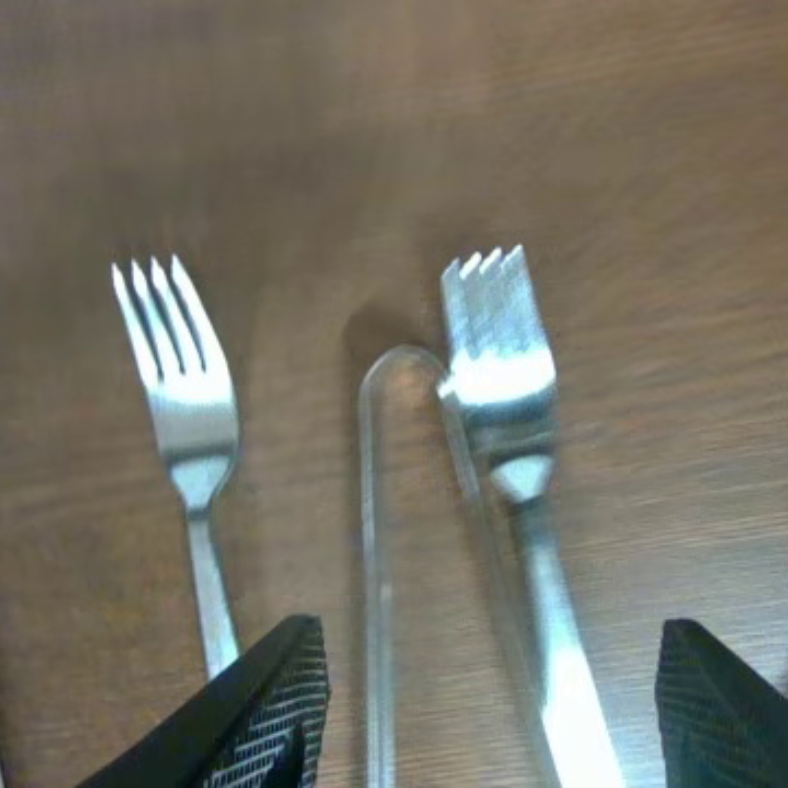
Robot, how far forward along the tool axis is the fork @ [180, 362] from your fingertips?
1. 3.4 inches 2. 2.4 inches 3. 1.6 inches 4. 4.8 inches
4
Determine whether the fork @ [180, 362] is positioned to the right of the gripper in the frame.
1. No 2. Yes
1
